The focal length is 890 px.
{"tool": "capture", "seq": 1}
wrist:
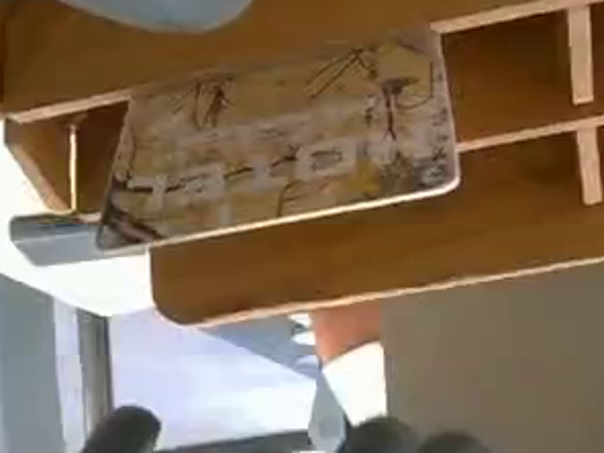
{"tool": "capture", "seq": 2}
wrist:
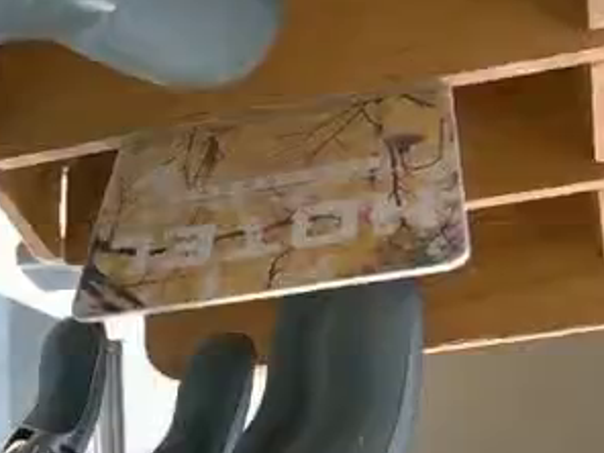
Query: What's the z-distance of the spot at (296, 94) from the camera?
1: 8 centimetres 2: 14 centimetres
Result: 2
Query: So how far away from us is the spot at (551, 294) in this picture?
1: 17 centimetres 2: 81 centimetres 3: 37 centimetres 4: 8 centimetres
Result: 1
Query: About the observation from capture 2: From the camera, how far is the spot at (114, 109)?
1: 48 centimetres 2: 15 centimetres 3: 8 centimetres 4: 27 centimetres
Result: 2
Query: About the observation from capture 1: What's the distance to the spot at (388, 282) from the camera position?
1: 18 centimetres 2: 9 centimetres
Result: 1
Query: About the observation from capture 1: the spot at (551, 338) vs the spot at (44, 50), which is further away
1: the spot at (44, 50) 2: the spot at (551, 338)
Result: 2
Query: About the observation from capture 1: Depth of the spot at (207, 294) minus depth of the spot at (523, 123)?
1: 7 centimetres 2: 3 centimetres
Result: 2
